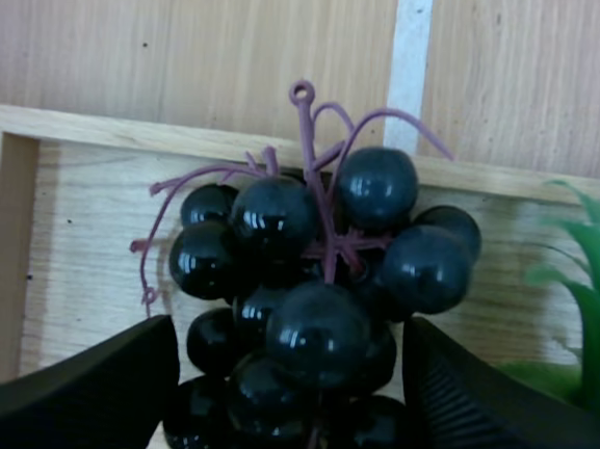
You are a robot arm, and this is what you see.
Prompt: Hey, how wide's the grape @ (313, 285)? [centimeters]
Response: 2.1 centimeters

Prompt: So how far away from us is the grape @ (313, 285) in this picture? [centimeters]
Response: 8.4 centimeters

